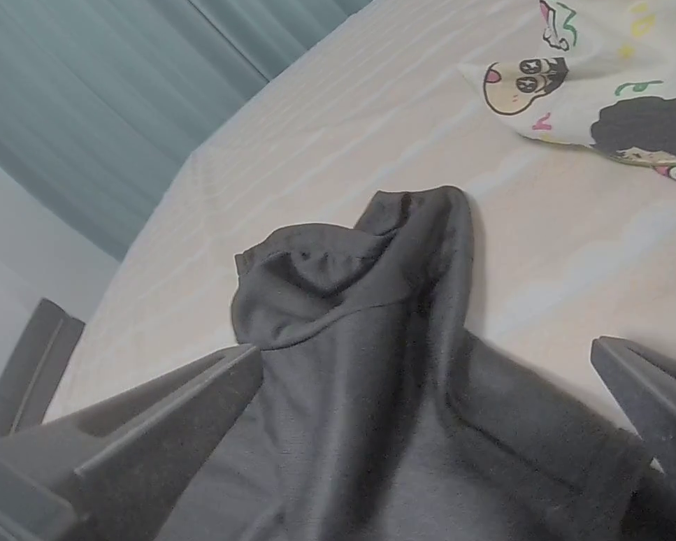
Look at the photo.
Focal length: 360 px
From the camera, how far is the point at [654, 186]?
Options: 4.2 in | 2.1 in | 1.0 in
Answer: 4.2 in
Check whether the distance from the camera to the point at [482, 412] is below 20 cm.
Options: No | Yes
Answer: Yes
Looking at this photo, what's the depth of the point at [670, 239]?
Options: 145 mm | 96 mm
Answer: 96 mm
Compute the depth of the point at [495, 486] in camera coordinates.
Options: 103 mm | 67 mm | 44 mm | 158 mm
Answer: 103 mm
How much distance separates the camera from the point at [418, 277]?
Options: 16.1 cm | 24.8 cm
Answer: 16.1 cm
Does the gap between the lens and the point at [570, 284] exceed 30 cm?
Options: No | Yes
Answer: No
